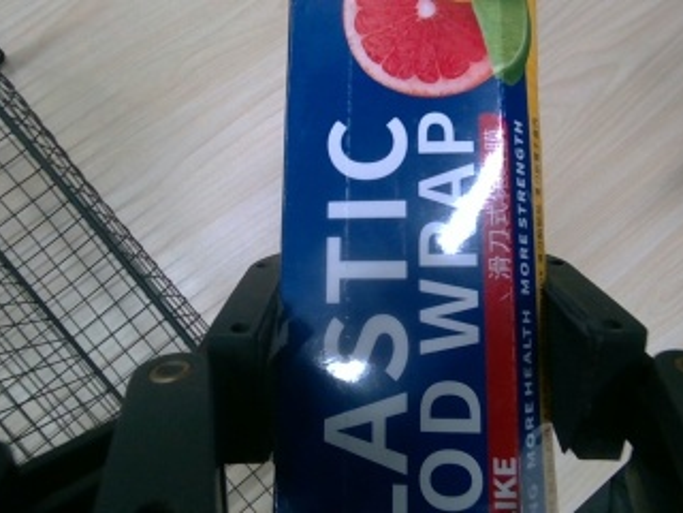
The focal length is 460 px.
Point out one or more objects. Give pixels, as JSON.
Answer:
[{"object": "black wire basket", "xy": [3, 266]}]

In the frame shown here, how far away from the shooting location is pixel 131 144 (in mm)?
319

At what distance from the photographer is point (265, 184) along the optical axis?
325 millimetres

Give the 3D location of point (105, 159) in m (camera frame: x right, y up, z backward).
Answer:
(-0.158, 0.065, -0.317)

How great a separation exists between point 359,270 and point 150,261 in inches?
10.50

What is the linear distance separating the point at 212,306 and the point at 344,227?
251 mm

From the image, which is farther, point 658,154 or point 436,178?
point 658,154

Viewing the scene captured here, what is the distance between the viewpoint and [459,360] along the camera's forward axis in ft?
0.256

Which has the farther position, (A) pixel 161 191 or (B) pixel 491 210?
(A) pixel 161 191

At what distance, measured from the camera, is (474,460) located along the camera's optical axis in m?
0.075

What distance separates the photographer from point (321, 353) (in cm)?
8.1

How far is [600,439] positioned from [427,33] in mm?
78

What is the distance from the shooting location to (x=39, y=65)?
0.318 m

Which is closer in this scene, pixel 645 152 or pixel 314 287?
pixel 314 287

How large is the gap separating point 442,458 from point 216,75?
316 millimetres

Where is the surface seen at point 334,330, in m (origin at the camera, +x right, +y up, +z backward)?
(-0.001, -0.013, -0.082)

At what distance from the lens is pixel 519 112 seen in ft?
0.272

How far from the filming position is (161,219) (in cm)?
31.8
